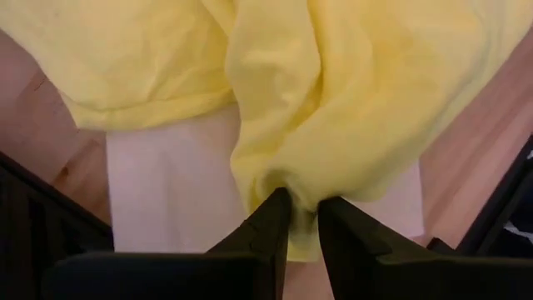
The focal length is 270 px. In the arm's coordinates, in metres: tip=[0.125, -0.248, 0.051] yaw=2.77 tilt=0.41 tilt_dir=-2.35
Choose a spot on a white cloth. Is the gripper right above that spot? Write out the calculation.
White cloth: at (174, 200)
Going straight down, the gripper lands at: (293, 199)
Gap right in the image ~ -0.055 m
Gap up in the image ~ -0.007 m
Image right, in the arm's axes = (cos(yaw), sin(yaw)) = (cos(2.77), sin(2.77)) = (-0.932, 0.363)
Image up, in the arm's axes = (-sin(yaw), cos(yaw)) = (-0.363, -0.932)
Move = gap right * image right + gap up * image up = -0.055 * (-0.932, 0.363) + (-0.007) * (-0.363, -0.932) = (0.054, -0.013) m
Target = tip + move = (0.125, -0.248) + (0.054, -0.013) = (0.179, -0.261) m
Length of the move = sqrt(0.054**2 + (-0.013)**2) = 0.056 m
Lined up (within 0.02 m)? 0.056 >= 0.02, so no
